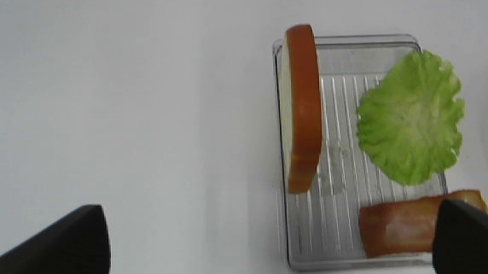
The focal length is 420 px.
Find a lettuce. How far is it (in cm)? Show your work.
Location: (410, 137)
Opposite edges: (374, 163), (459, 81)
Size in the image = sqrt((459 - 374)^2 + (163 - 81)^2) = 118 px
True size: about 10.6 cm
Depth = focal length * true size / size in the image = 420 * 10.6 / 118 = 37.7 cm
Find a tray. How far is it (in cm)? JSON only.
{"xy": [319, 217], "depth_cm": 37.4}
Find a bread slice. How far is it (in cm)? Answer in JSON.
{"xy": [299, 79], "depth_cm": 27.5}
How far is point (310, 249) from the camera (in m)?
0.36
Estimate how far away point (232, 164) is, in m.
0.39
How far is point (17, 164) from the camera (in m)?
0.38
